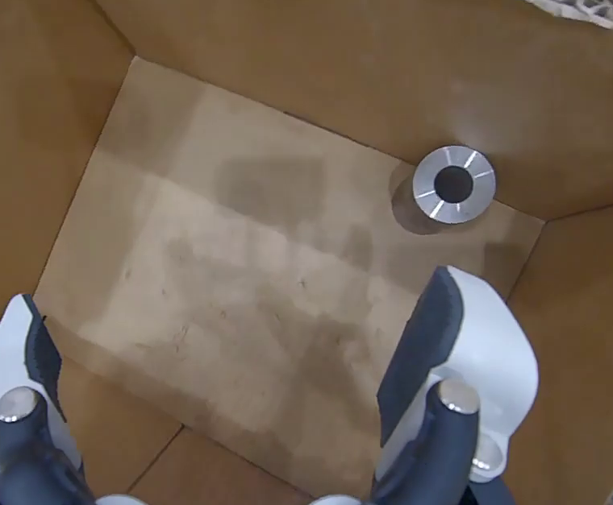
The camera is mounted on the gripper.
Operator: Roughly how far is the spot at [375, 164] from the brown corrugated cardboard box located at [306, 31] in the actual scene?
Robot: about 4.3 inches
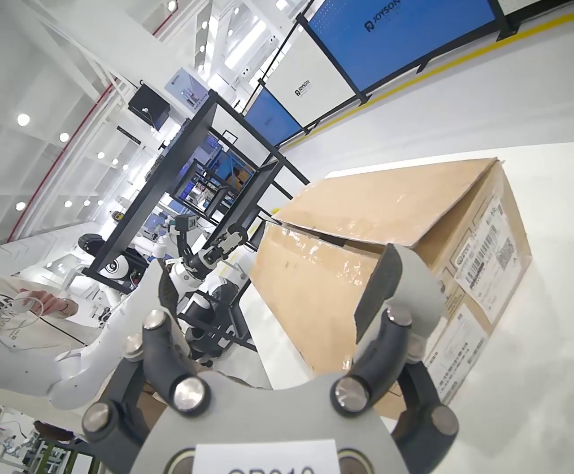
Operator: Roughly how far is the spot at [376, 214] from the box located at [323, 287] in the actual scene?
Robot: about 3.8 inches
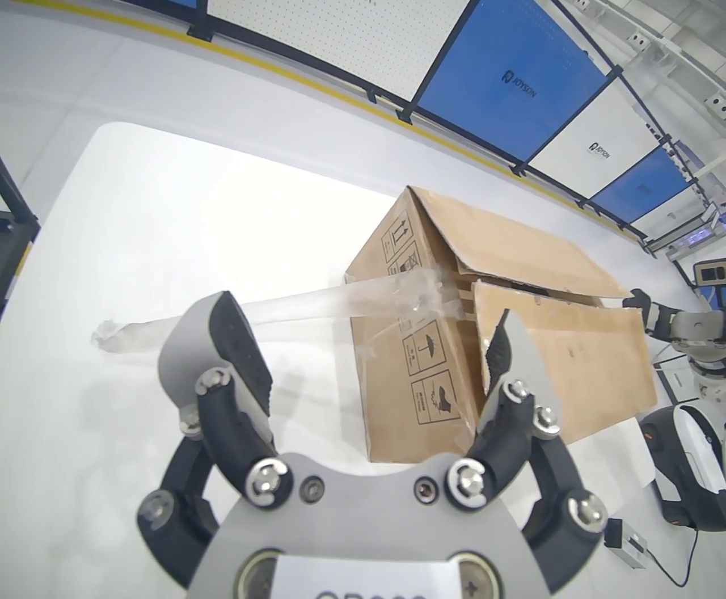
Operator: Roughly how far is the spot at [148, 109] from the spot at [471, 112] in the actual scene?
Robot: about 88.4 inches
